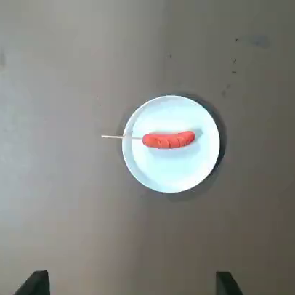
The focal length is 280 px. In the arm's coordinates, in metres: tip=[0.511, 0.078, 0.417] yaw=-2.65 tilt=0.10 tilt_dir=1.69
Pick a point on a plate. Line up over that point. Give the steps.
Plate: pixel (170, 171)
Spot straight below the gripper: (154, 160)
Offset right in the image ≈ 0.032 m
Offset up in the image ≈ -0.024 m
Image right, in the arm's axes = (cos(yaw), sin(yaw)) = (cos(-2.65), sin(-2.65)) = (-0.882, -0.472)
Image up, in the arm's axes = (-sin(yaw), cos(yaw)) = (0.472, -0.882)
Move = offset right × image right + offset up × image up = 0.032 × (-0.882, -0.472) + (-0.024) × (0.472, -0.882) = (-0.040, 0.006) m
New position = tip + move = (0.511, 0.078) + (-0.040, 0.006) = (0.471, 0.084) m
Distance to move = √((-0.040)² + 0.006²) = 0.040 m
Lined up already (within 0.02 m)? 0.040 ≥ 0.02, so no
